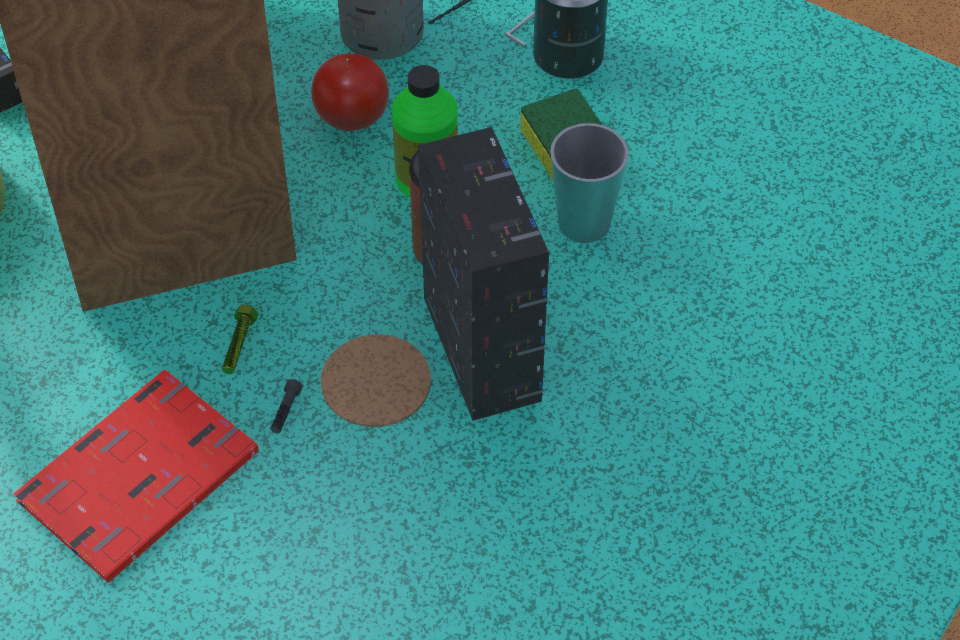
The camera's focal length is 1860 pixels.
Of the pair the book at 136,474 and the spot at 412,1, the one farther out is the spot at 412,1.
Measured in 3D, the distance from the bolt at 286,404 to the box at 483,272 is 1 ft.
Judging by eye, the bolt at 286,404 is 5 ft from the camera.
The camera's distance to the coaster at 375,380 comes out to 6 ft.
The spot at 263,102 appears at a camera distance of 5 ft.
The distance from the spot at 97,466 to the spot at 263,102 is 1 ft.
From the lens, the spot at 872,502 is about 5 ft away.
